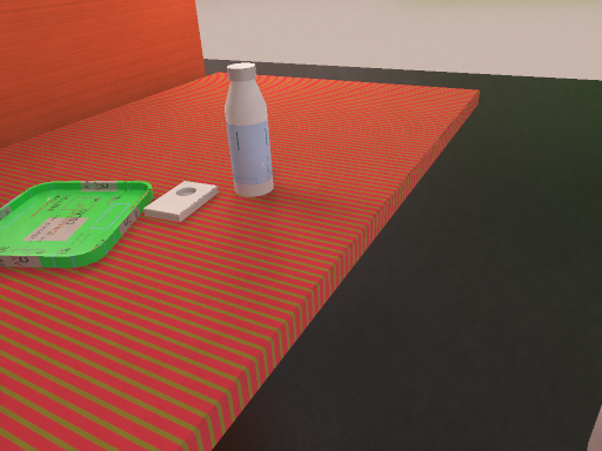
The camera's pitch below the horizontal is 29 deg.
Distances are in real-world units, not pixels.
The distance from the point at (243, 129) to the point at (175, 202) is 11.1 centimetres.
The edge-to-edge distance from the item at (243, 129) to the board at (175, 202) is 2.0 centimetres.
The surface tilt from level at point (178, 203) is 0 deg.
